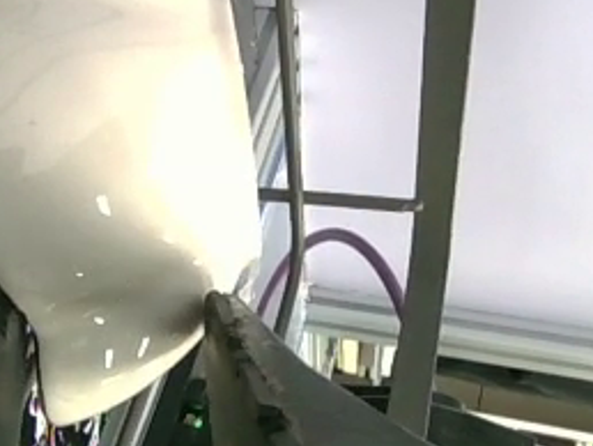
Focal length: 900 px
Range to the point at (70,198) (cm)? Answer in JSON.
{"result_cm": 12.0}
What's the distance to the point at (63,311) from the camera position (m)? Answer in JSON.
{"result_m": 0.129}
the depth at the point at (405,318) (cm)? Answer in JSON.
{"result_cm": 24.5}
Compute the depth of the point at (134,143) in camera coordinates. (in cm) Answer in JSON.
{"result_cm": 12.5}
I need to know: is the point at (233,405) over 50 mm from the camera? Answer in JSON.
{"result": true}
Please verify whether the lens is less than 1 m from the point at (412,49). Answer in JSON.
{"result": true}
